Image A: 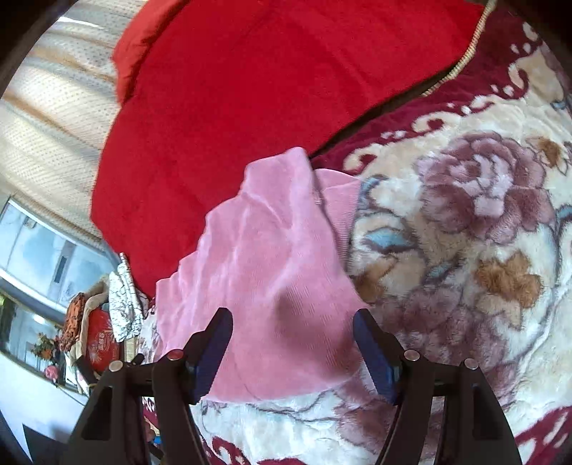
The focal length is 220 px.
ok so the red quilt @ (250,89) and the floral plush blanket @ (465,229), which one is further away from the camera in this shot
red quilt

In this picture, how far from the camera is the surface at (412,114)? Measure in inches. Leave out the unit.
8.3

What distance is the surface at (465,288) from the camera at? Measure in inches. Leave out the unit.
4.4

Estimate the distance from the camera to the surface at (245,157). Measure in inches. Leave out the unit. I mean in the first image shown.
14.7

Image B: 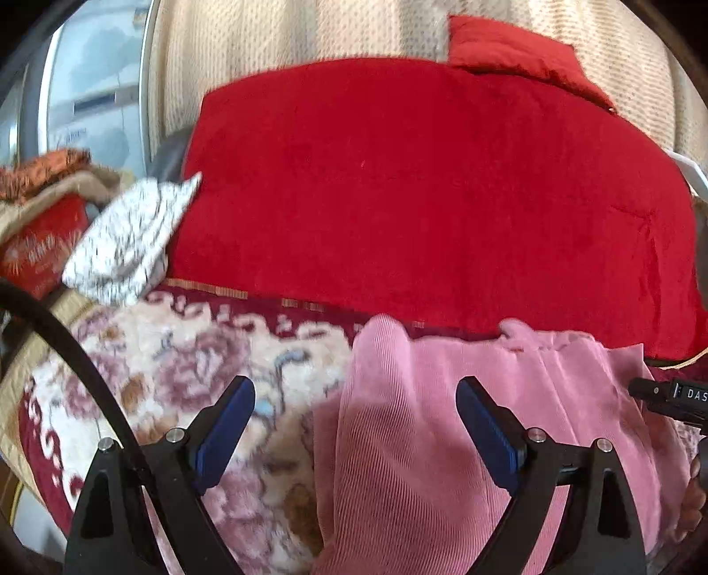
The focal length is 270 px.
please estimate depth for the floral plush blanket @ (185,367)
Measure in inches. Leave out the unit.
10.7

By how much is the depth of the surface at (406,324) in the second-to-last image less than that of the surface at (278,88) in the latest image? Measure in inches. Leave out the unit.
12.1

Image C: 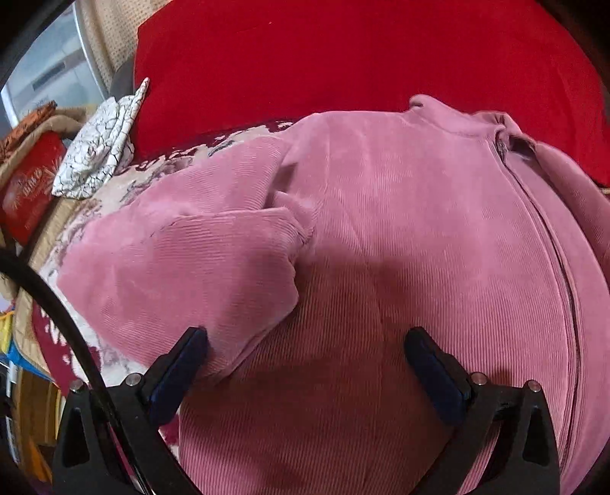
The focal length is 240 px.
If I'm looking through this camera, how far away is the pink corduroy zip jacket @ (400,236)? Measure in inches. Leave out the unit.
5.0

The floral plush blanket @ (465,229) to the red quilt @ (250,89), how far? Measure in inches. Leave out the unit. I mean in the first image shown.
15.2

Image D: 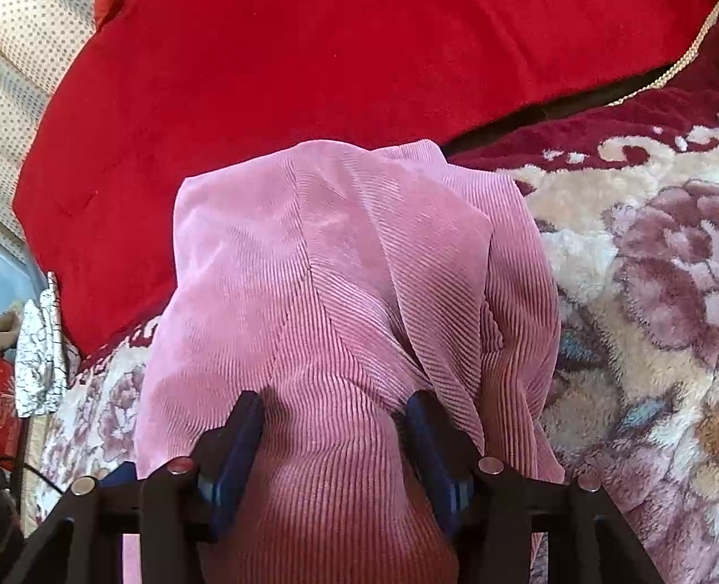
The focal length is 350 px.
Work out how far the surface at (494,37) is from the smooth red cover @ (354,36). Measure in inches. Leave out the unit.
5.3

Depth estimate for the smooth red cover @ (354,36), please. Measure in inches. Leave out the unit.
10.8

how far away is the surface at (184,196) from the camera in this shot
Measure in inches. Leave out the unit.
8.5

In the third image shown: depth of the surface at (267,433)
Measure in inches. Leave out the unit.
3.3

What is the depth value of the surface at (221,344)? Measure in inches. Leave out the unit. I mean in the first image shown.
3.8

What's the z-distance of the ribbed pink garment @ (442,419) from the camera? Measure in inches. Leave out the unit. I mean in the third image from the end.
7.5

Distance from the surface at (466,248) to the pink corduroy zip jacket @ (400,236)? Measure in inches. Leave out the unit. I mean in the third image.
1.6

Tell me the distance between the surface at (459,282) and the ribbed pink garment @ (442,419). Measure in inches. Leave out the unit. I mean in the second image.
8.9

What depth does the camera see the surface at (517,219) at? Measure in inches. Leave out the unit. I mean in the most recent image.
5.1

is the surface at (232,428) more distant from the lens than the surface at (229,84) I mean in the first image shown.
no

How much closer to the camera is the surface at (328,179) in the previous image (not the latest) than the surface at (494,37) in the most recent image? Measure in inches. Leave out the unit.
2.6

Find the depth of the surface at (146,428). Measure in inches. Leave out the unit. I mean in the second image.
7.6

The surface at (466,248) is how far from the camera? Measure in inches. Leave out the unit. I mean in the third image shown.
4.3

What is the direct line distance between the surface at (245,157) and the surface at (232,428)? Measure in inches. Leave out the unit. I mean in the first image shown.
16.5

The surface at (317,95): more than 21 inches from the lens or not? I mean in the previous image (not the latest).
no

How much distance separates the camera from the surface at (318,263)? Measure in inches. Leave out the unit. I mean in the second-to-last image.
5.1

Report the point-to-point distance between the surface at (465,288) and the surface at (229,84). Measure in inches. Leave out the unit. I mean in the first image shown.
18.1

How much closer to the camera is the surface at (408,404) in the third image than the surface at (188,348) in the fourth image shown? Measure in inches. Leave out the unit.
2.2

